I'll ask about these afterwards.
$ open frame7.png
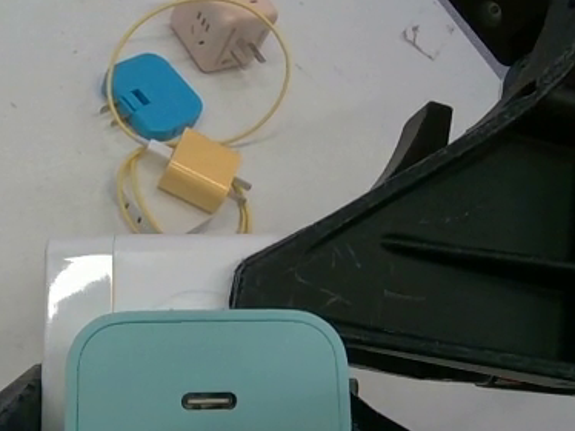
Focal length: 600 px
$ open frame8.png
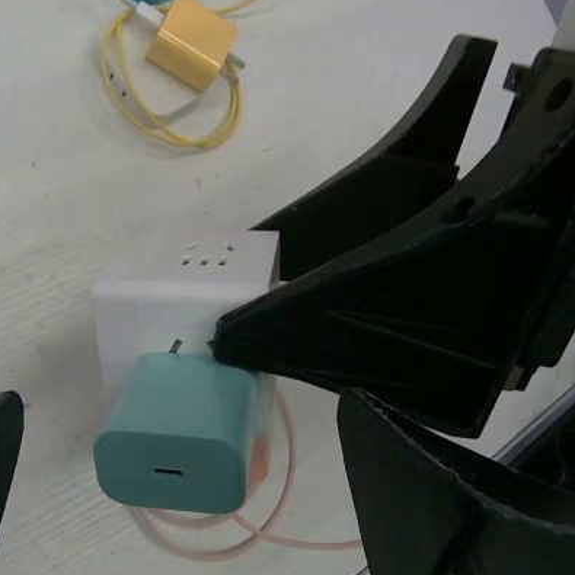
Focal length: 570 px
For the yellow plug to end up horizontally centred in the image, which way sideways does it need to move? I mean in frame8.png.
Right
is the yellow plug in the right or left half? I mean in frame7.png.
Left
